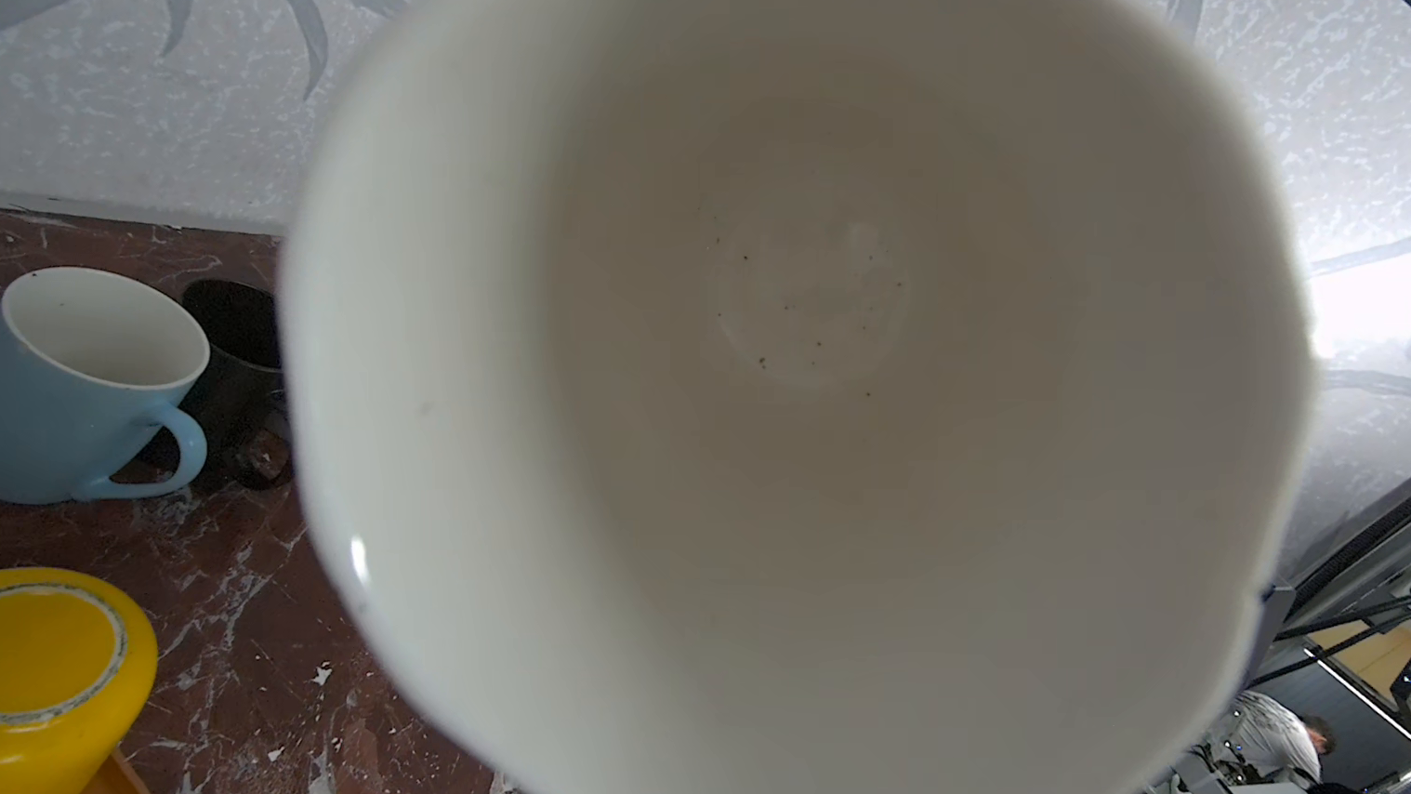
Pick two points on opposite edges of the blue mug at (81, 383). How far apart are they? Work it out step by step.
True size ~ 11.9 cm
Endpoints: (77, 499), (86, 268)
Size in the image = sqrt((86 - 77)**2 + (499 - 268)**2) = 231 px
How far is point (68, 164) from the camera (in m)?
0.501
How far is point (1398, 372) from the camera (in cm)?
64.5
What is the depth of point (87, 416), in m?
0.314
